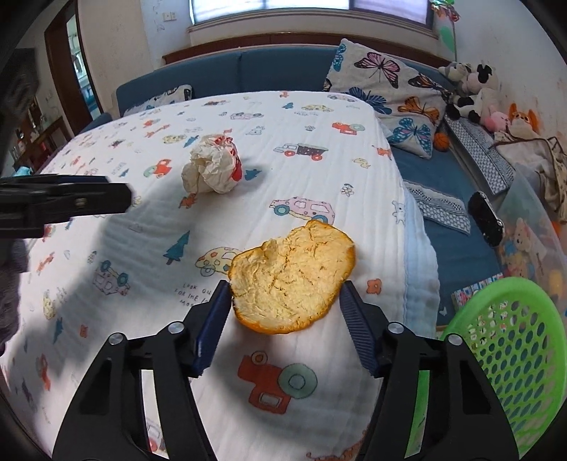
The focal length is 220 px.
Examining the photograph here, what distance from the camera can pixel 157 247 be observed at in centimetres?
15.8

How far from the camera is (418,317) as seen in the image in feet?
0.37

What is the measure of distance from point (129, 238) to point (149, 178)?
8.9 cm

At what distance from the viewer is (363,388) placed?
3.58 inches

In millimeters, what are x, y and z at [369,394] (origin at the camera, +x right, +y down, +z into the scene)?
(47, 91, 88)

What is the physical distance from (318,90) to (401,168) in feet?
1.89

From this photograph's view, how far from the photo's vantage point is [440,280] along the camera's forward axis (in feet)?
1.38

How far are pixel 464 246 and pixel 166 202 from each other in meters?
0.68

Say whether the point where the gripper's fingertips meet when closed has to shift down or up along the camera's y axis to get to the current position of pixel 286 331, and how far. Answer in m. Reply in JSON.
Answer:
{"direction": "down", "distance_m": 0.020}

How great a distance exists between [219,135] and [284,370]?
184 millimetres

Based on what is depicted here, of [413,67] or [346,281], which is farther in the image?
[413,67]

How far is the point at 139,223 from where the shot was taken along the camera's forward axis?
17.6 cm

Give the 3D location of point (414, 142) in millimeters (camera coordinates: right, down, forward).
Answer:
(524, -350, 728)

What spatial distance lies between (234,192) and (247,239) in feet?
0.19

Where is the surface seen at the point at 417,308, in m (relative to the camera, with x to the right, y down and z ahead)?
(0.086, 0.052, 0.117)

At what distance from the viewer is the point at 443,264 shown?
443 millimetres

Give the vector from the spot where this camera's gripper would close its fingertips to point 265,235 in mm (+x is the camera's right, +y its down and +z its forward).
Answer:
(-16, -31, 31)

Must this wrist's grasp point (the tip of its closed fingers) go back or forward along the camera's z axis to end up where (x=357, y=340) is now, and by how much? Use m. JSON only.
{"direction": "back", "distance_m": 0.044}

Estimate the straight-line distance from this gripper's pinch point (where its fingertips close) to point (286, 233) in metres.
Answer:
0.05

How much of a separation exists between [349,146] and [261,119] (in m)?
0.14

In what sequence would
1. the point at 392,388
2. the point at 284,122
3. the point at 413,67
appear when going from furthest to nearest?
the point at 413,67, the point at 284,122, the point at 392,388

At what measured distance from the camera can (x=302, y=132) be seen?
10.07 inches

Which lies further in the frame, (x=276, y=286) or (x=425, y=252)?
(x=425, y=252)

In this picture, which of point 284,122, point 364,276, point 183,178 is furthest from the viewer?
point 284,122

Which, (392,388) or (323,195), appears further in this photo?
(323,195)

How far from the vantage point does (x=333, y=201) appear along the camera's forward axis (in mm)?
178

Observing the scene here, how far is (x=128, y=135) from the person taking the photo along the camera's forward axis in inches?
12.88
